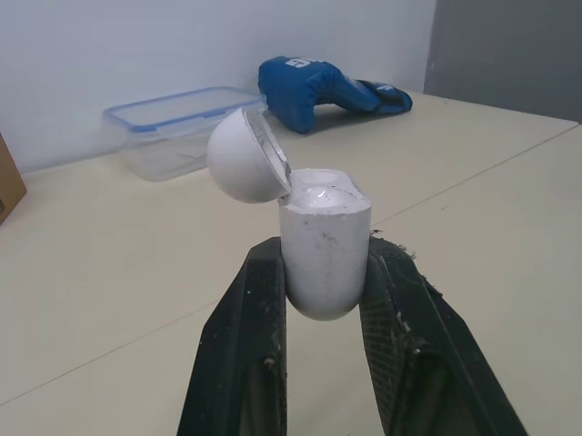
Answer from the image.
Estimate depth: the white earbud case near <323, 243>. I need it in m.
approximately 0.074 m
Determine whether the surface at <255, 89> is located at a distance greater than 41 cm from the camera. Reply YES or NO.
YES
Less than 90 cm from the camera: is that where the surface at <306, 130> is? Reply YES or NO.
YES
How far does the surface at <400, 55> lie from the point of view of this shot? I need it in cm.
approximately 83.6 cm
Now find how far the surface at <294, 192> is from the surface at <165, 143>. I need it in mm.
approximately 419 mm
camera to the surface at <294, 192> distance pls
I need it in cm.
approximately 8.0 cm
